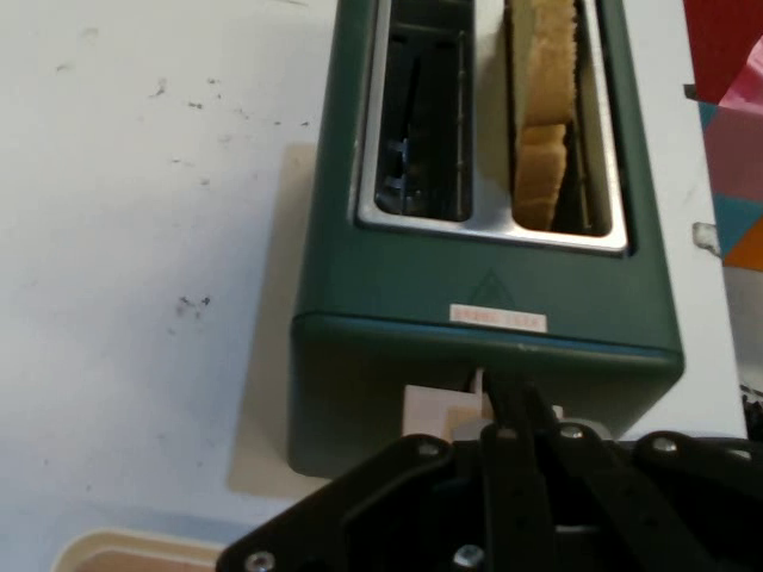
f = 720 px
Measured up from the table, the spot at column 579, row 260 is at 16.0 centimetres.
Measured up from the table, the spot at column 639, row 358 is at 15.8 centimetres.
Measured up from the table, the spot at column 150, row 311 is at 0.0 centimetres.
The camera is 35.2 centimetres above the table.
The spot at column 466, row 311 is 16.0 centimetres above the table.
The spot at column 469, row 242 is 16.0 centimetres above the table.
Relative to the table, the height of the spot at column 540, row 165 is 17.2 centimetres.
